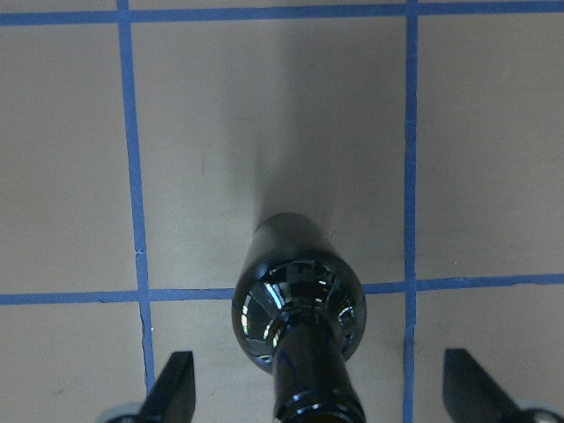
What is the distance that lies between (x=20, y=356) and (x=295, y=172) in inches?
11.85

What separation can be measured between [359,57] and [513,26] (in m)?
0.134

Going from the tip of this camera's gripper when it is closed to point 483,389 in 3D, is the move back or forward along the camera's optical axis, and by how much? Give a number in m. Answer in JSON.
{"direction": "back", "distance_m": 0.043}

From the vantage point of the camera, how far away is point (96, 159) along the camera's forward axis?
348 mm

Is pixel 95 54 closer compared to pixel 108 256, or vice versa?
pixel 95 54

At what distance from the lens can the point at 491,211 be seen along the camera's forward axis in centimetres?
36.5

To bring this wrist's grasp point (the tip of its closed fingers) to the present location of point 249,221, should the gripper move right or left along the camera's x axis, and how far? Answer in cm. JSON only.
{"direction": "left", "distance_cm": 4.4}

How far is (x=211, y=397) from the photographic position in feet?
1.249

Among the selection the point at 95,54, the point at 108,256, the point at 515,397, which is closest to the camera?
the point at 95,54

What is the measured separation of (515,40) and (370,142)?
5.90 inches

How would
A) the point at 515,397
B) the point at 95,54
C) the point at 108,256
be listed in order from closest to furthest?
the point at 95,54
the point at 108,256
the point at 515,397

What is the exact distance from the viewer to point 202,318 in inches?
14.58

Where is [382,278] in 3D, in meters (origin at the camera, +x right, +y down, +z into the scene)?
(0.087, 0.062, 0.371)

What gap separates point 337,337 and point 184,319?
229 mm

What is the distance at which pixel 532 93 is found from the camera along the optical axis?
1.157 ft

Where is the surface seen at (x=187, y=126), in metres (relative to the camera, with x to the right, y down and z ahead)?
(-0.084, -0.072, 0.347)

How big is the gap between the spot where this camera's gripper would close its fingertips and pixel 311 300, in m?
0.035

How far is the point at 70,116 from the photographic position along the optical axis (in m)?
0.343

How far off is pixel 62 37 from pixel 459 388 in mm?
373

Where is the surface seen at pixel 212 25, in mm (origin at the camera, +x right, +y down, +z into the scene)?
(-60, -153, 337)

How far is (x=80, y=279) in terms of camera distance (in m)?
0.362

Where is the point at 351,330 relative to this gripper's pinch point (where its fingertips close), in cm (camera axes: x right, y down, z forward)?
(2.0, 0.0, 3.9)

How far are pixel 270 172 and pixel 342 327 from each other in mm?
188

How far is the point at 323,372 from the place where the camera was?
0.453ft

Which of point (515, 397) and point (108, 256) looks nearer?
point (108, 256)

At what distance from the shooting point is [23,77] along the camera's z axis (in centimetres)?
33.7

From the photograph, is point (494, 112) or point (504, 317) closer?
point (494, 112)
